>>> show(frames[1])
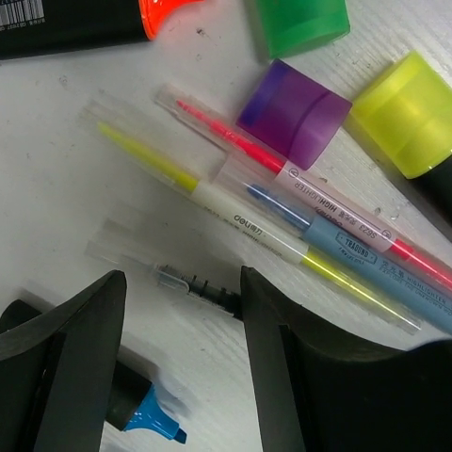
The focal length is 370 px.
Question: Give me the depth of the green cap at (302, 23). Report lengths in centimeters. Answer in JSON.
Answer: {"estimate_cm": 11}

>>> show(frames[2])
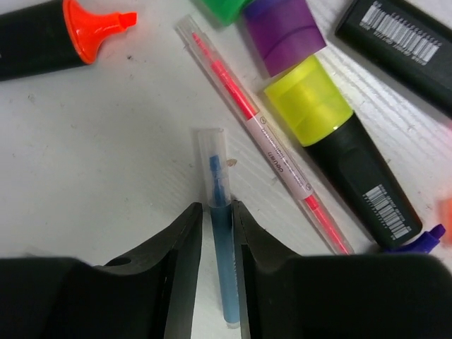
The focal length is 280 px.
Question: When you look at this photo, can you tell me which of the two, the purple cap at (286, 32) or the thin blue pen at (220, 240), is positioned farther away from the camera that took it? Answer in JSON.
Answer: {"estimate": "thin blue pen"}

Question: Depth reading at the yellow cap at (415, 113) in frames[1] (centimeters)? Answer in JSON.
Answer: {"estimate_cm": 12}

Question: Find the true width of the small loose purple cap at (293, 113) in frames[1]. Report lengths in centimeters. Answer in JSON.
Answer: {"estimate_cm": 3}

